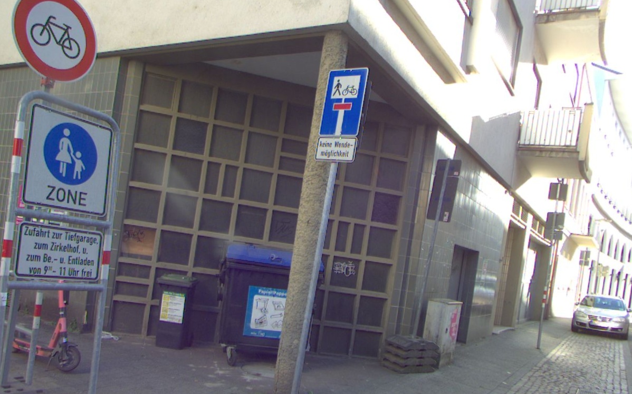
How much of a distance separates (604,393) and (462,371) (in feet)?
7.63

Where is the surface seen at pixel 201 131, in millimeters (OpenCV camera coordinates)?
(-1594, -872, 7295)

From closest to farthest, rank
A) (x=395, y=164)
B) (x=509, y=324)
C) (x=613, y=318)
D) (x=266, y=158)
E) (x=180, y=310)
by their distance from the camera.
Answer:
(x=180, y=310) → (x=266, y=158) → (x=395, y=164) → (x=509, y=324) → (x=613, y=318)

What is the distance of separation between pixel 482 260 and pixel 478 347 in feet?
5.91

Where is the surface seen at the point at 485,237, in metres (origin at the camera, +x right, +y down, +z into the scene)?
(3.62, 0.87, 11.35)

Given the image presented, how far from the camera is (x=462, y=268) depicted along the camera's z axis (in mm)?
11193

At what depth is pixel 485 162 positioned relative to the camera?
34.1 ft

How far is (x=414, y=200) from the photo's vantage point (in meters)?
7.99

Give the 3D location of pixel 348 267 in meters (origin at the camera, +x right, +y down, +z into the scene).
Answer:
(0.48, 1.02, 7.75)

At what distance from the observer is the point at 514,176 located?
505 inches

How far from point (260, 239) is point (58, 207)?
4.39m

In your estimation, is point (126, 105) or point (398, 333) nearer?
point (126, 105)

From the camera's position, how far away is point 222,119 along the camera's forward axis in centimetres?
741

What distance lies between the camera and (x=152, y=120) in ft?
23.4

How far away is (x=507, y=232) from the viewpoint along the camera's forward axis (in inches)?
529

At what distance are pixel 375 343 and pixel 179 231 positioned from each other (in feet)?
10.9

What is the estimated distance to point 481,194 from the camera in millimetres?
10773

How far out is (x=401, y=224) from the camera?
26.1 ft

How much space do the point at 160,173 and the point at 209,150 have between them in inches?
28.9

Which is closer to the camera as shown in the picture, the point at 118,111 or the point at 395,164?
the point at 118,111

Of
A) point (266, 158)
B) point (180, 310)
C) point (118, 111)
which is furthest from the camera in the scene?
point (266, 158)

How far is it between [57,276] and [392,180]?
562cm
